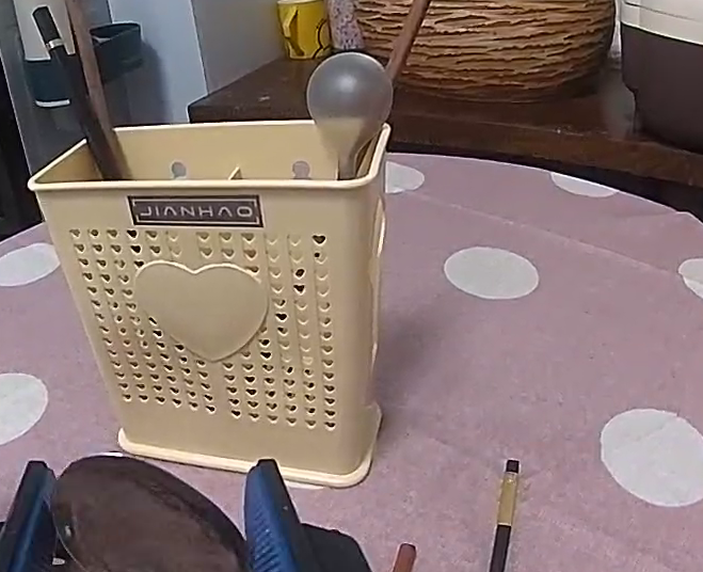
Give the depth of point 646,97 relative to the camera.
about 676 millimetres
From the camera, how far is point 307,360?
about 269 millimetres
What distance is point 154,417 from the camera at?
about 301 millimetres
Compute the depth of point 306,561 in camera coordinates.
about 90 millimetres
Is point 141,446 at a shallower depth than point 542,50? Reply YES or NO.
YES
